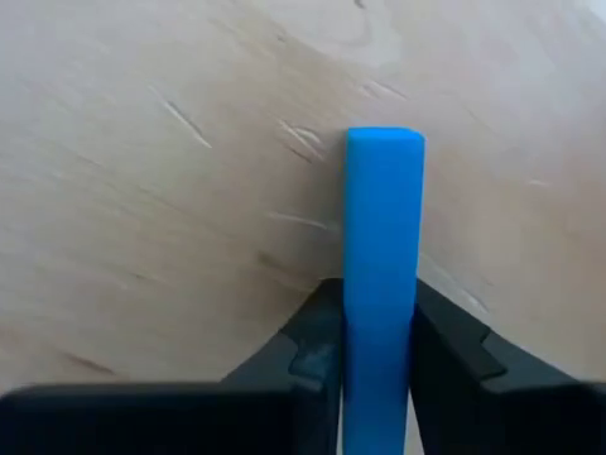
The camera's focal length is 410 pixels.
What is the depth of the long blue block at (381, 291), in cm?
8.1
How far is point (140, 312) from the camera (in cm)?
9.5
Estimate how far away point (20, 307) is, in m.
0.09
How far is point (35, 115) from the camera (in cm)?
8.1
